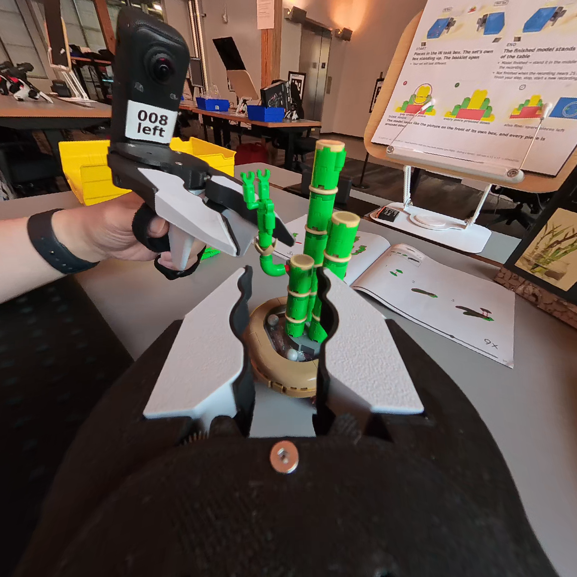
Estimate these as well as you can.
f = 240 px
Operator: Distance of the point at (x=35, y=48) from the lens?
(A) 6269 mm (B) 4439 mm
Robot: B
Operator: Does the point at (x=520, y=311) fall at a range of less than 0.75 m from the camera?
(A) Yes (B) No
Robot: A
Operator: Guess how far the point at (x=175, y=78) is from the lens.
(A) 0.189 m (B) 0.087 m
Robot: A
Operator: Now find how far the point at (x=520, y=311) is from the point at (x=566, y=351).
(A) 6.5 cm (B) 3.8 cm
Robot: A
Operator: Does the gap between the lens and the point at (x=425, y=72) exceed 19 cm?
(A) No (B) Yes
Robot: B
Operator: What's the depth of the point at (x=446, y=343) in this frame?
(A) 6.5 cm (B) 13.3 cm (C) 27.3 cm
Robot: C
